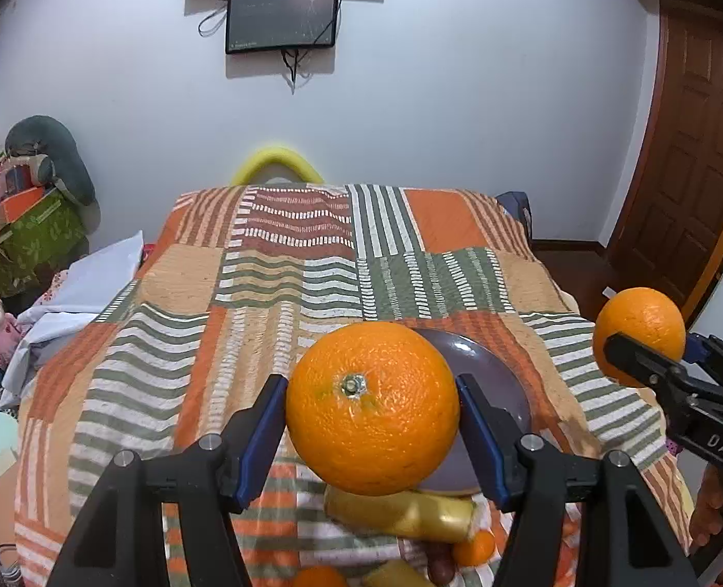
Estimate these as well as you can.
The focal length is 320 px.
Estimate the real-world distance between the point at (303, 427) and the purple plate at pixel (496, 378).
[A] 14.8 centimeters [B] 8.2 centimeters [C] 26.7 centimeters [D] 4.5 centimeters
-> C
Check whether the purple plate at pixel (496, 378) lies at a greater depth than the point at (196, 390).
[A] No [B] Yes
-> B
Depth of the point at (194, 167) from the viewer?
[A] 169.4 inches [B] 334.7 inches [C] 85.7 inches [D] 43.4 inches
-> D
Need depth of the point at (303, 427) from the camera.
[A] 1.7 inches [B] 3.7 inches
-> B
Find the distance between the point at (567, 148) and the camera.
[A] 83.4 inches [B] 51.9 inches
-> B
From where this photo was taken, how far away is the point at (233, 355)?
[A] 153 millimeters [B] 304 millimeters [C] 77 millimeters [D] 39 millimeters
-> B
